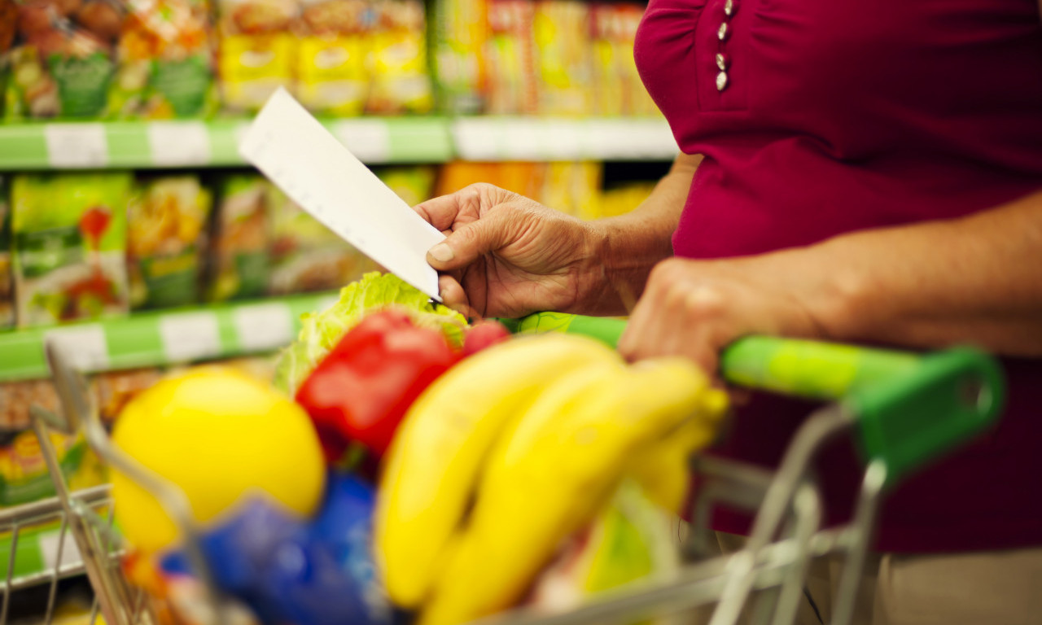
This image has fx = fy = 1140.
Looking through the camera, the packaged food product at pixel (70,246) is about 1695 millimeters away.
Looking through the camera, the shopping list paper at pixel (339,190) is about 881 millimeters away.
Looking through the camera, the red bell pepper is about 631 millimeters away.
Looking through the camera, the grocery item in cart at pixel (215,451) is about 558 millimeters away.
